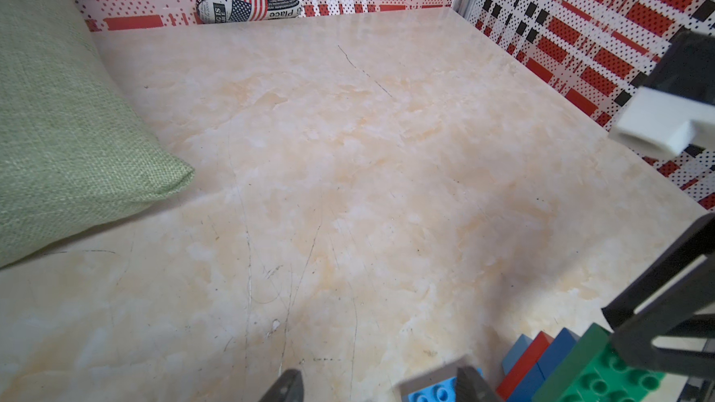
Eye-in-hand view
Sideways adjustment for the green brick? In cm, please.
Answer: 11.6 cm right
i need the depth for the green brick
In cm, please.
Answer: about 14.5 cm
